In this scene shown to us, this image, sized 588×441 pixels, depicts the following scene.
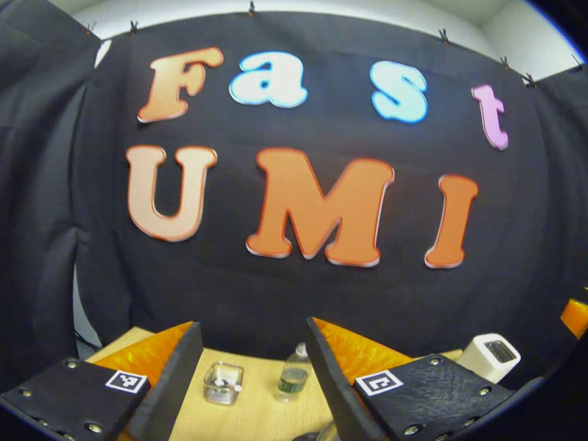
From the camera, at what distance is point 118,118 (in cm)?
62.8

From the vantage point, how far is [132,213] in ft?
2.108

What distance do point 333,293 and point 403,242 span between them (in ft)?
0.816

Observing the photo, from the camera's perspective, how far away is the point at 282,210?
2.064 feet

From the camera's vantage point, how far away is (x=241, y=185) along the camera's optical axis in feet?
2.044

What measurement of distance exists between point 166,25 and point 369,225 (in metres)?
1.090

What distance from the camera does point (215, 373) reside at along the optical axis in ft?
1.691

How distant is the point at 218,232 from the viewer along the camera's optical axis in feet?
2.145

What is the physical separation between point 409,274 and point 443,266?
118mm

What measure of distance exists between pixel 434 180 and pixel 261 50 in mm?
648

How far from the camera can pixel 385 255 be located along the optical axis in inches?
25.33

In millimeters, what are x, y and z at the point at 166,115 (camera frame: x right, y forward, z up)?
(-372, 607, 358)

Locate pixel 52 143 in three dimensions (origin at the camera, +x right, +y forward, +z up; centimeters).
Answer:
(-79.0, 48.5, 27.8)

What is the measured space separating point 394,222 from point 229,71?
668 millimetres

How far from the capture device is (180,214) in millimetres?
638

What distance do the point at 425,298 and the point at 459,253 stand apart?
0.613 feet

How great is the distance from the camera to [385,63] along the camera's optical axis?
530mm

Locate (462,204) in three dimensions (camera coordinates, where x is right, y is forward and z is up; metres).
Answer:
(0.500, 0.604, 0.041)
